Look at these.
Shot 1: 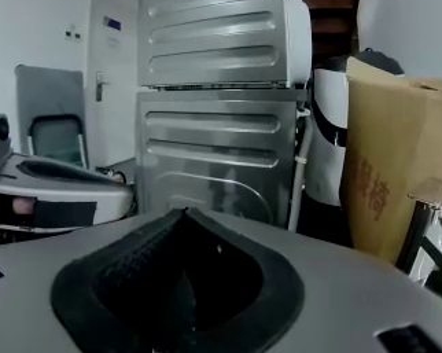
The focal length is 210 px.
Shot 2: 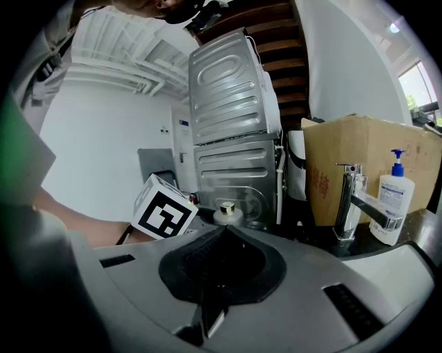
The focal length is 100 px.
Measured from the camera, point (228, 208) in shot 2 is 20.4 centimetres away.
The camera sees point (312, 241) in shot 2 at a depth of 17.1 centimetres.
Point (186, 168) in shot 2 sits 235.9 centimetres from the camera.
